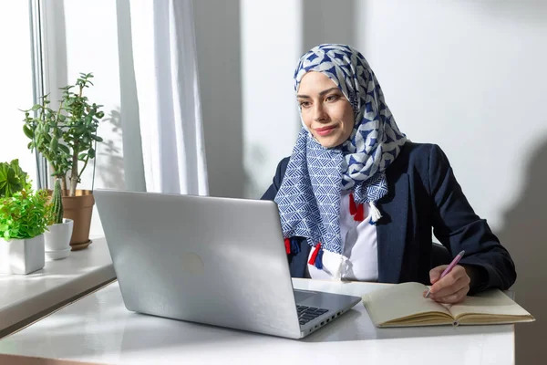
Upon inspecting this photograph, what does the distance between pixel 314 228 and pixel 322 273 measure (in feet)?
0.40

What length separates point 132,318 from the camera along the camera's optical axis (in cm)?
119

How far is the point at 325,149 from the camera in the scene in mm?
1772

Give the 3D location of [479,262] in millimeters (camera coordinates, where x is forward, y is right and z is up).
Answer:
(1365, 450, -174)

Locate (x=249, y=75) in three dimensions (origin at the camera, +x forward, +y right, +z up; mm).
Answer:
(2387, -92, 408)

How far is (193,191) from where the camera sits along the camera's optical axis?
215 cm

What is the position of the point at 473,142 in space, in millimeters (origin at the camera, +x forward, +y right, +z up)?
(2176, 695, 138)

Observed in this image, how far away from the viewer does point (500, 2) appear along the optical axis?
2115 millimetres

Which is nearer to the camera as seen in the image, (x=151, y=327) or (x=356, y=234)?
(x=151, y=327)

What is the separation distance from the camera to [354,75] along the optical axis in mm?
1723

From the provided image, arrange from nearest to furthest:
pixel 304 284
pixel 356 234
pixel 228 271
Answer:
pixel 228 271 → pixel 304 284 → pixel 356 234

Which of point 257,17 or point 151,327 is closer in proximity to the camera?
point 151,327

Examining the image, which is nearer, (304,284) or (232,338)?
(232,338)

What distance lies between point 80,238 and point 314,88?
0.81 meters

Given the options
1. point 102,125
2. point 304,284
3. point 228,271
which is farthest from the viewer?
point 102,125

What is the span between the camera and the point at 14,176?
1654 mm

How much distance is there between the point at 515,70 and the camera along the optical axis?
2.12 meters

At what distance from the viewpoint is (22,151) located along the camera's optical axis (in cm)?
206

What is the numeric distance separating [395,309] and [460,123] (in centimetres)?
120

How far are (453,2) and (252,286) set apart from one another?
1518 millimetres

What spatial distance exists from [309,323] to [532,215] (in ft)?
4.51

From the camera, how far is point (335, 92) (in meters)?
1.71

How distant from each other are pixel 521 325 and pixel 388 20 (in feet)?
3.84
